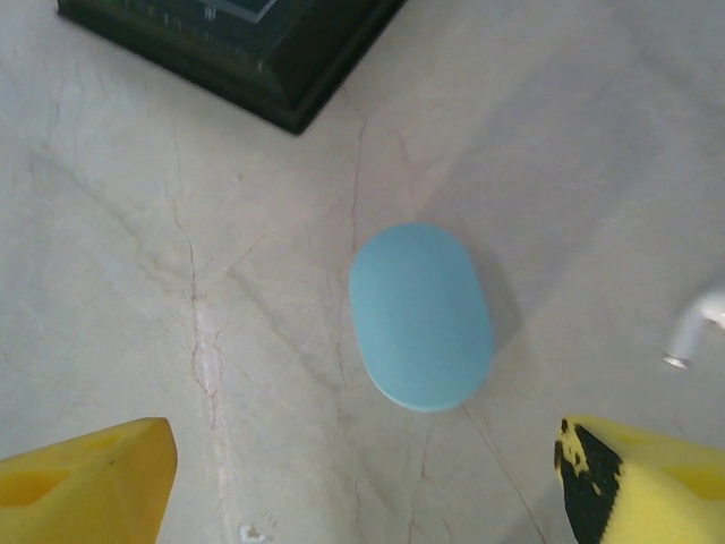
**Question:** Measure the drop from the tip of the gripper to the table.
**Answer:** 6 cm

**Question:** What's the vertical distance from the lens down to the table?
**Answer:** 16 cm

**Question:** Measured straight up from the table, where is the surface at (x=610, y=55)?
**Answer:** 0 cm

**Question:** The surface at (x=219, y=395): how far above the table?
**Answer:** 0 cm

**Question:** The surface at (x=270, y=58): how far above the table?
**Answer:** 4 cm

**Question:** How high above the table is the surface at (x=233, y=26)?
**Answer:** 4 cm

